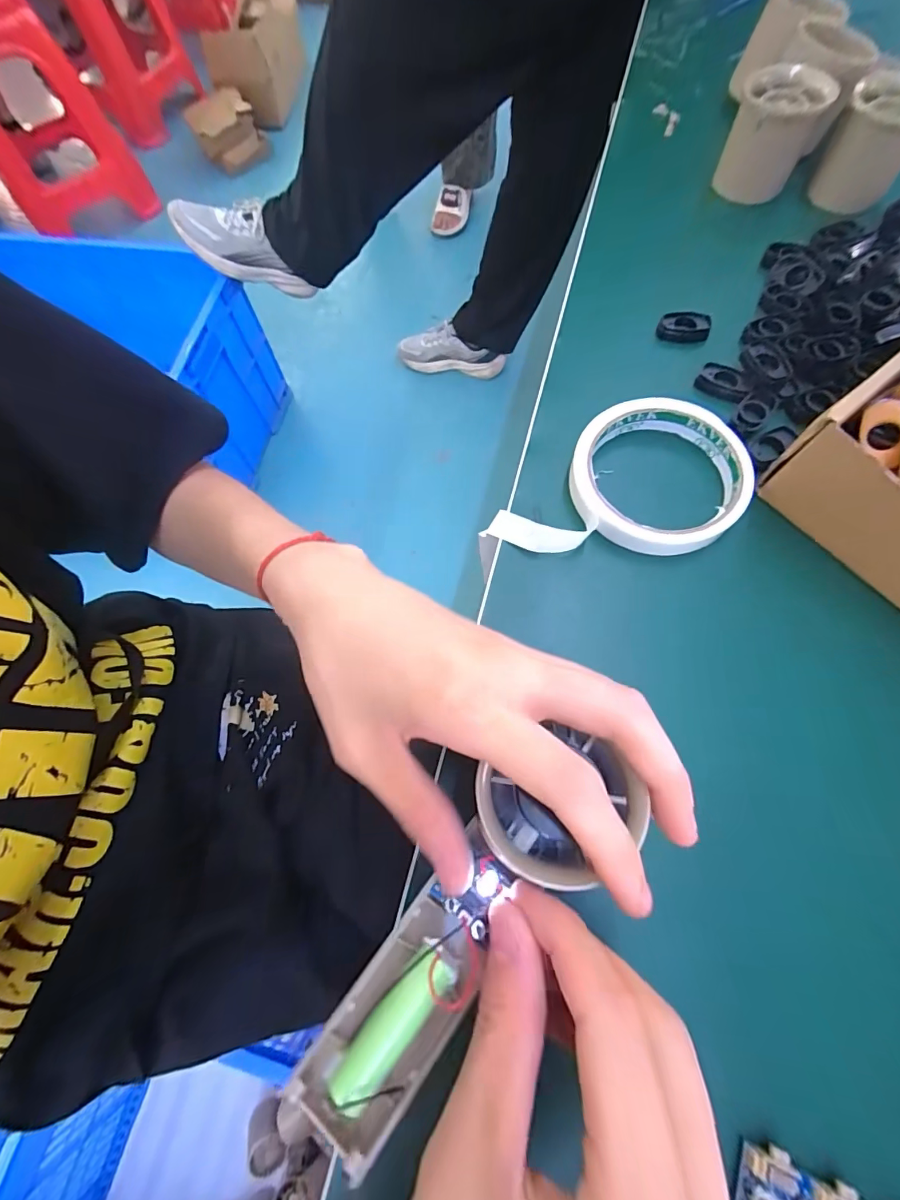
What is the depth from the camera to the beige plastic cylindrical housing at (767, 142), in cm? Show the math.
Edge pixels: (807, 65), (725, 200)
Actual span across the line of sight ≈ 11.3 cm
Span in pixels = √((807 - 725)² + (200 - 65)²) = 158 px
Focal length ≈ 450 px
Distance = focal length · actual span / span in pixels = 450 · 11.3 / 158 = 32.2 cm
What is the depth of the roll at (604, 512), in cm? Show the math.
Edge pixels: (500, 510), (740, 517)
Actual span across the line of sight ≈ 13.1 cm
Span in pixels = √((740 - 500)² + (517 - 510)²) = 240 px
Distance = focal length · actual span / span in pixels = 450 · 13.1 / 240 = 24.6 cm
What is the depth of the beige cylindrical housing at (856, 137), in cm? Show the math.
Edge pixels: (899, 70), (831, 213)
Actual span across the line of sight ≈ 10.9 cm
Span in pixels = √((899 - 831)² + (213 - 70)²) = 158 px
Distance = focal length · actual span / span in pixels = 450 · 10.9 / 158 = 31.0 cm
